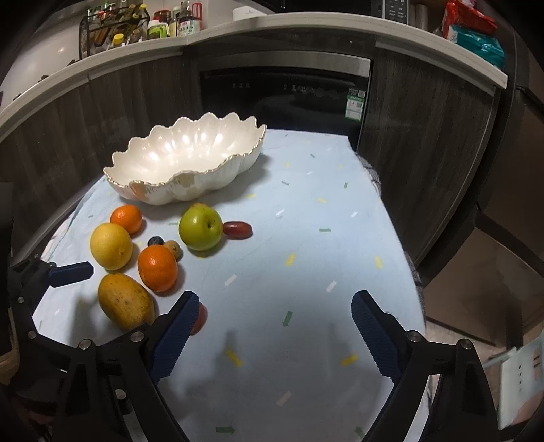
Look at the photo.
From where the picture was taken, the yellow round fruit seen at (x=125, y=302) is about 0.14 m away.
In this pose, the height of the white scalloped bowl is 0.07 m.
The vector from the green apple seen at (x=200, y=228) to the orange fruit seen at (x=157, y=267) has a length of 0.06 m.
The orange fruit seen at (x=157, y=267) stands 0.04 m high.
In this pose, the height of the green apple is 0.04 m.
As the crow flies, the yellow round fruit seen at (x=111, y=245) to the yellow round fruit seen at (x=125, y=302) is 0.07 m.
